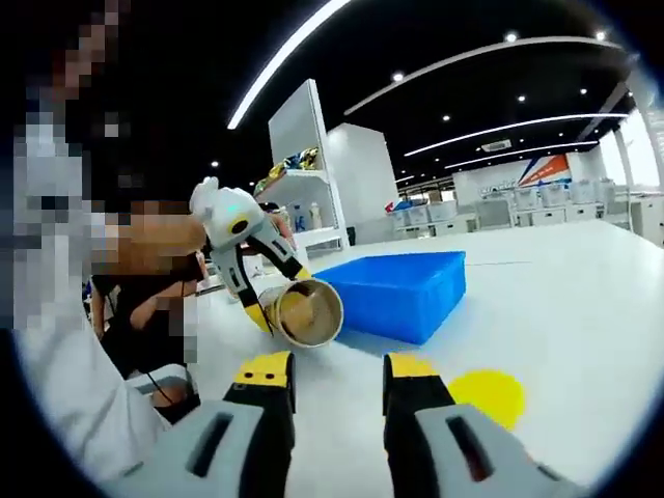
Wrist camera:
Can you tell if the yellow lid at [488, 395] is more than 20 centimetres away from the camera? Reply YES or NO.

NO.

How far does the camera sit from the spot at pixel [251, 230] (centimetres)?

27.4 centimetres.

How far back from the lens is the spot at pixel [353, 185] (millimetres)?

2962 millimetres.

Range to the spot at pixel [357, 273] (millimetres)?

453 millimetres.

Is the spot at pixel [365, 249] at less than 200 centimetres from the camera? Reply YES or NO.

YES.

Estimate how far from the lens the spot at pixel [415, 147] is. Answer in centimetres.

476.8 centimetres.

